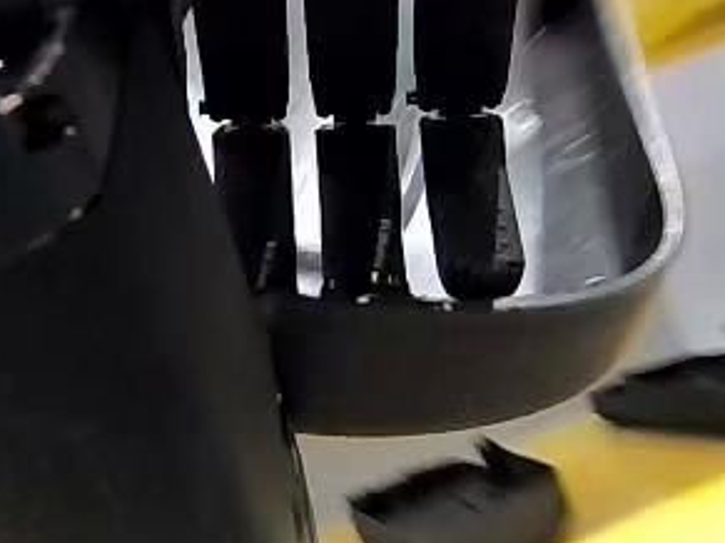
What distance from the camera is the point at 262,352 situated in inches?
3.48

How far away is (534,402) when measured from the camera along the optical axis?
12.4cm

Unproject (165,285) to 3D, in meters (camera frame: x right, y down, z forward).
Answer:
(-0.019, 0.001, 0.070)

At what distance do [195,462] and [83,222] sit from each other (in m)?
0.03

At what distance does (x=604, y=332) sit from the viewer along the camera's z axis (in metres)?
0.12

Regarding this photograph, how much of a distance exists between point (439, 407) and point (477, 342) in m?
0.01

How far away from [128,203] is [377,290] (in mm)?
58

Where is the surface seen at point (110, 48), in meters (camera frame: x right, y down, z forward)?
(-0.022, -0.019, 0.061)

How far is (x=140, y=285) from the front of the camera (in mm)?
67

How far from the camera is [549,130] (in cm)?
16.8

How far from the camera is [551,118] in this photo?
168mm

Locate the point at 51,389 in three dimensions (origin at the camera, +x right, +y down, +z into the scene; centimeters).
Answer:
(-2.9, 1.1, 6.9)

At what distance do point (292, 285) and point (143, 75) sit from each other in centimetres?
5.8

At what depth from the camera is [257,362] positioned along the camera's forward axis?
0.09 meters

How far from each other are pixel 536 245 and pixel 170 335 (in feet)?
0.33

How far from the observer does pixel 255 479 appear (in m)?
0.09

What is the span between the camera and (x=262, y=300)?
107mm
